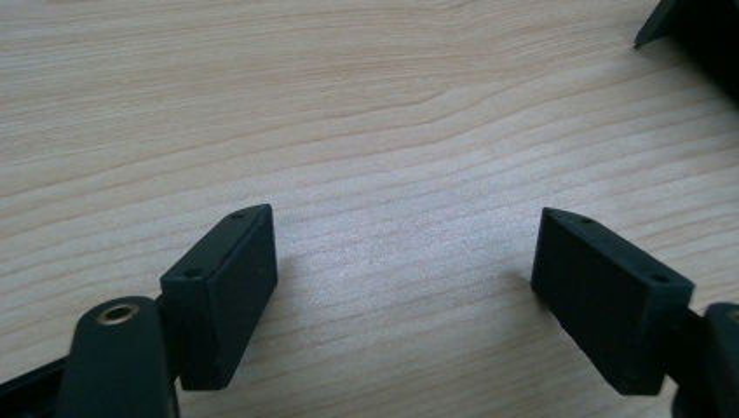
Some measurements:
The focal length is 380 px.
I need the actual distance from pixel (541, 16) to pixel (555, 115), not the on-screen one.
Best guess: 2.2 inches.

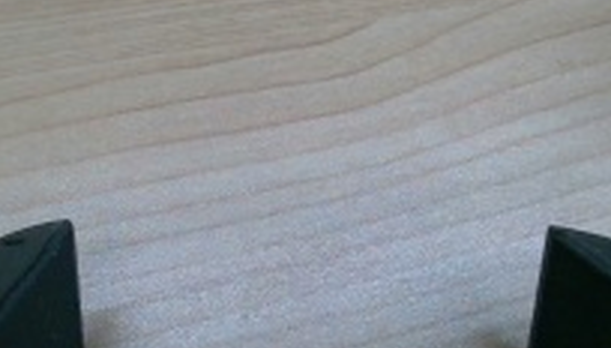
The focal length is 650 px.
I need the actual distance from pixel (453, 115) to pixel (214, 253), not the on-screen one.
Best guess: 2.3 inches.

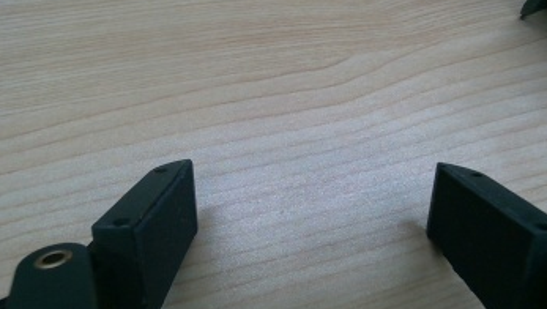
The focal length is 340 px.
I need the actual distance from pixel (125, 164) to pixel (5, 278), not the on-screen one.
Best guess: 1.8 inches.

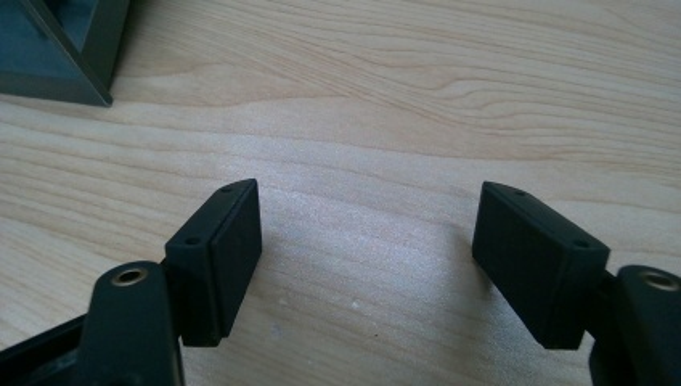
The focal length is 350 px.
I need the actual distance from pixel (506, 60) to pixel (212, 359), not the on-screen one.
Best guess: 6.0 inches.

